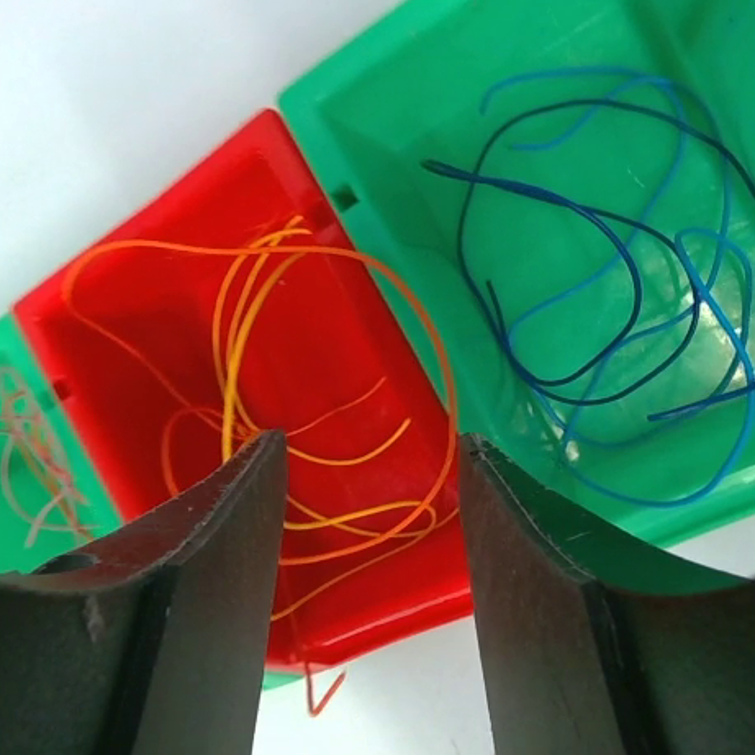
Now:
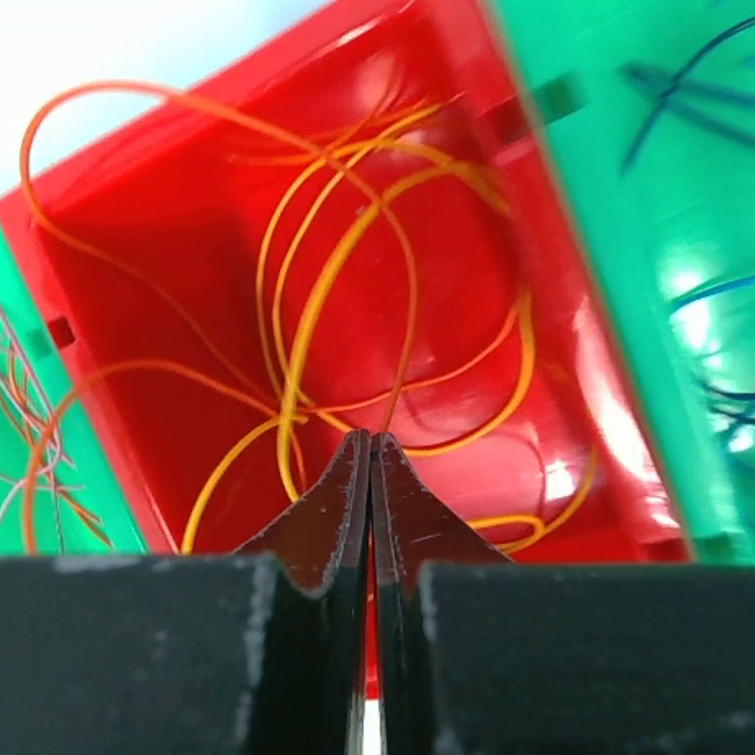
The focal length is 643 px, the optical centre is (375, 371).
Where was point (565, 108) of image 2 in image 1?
[352, 205]
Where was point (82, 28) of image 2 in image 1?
[71, 174]
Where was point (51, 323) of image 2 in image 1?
[55, 384]
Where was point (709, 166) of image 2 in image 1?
[516, 219]
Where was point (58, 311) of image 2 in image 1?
[59, 375]
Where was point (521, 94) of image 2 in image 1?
[325, 199]
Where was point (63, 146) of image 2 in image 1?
[63, 261]
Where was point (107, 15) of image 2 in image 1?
[88, 163]
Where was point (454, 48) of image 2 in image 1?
[282, 177]
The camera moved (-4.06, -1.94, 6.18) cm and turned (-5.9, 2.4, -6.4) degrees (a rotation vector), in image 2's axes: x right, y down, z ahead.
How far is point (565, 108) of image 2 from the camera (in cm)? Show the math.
Same point in image 1: (352, 205)
Lens distortion: small
Corrected for the turn = (352, 205) rotated by (5.9, -2.4, 6.4) degrees = (347, 129)
Disparity in x = 347 - 565 = -218 px
Pixels from centre = 347 - 375 = -28 px
Depth = (focal length * move right - pixels from centre * move ahead) / disparity = (643 * (-4.06) - (-28) * 6.18) / (-218) = (-2610.58 - (-173.04)) / (-218) = -2437.54 / (-218) = 11.2 cm
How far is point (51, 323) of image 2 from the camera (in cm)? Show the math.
Same point in image 1: (55, 384)
Lens distortion: small
Corrected for the turn = (55, 384) rotated by (5.9, -2.4, 6.4) degrees = (23, 279)
Disparity in y = 279 - 323 = -44 px
Pixels from centre = 279 - 371 = -92 px
Depth = (focal length * move down - pixels from centre * move ahead) / disparity = (643 * (-1.94) - (-92) * 6.18) / (-44) = (-1247.42 - (-568.56)) / (-44) = -678.86 / (-44) = 15.4 cm
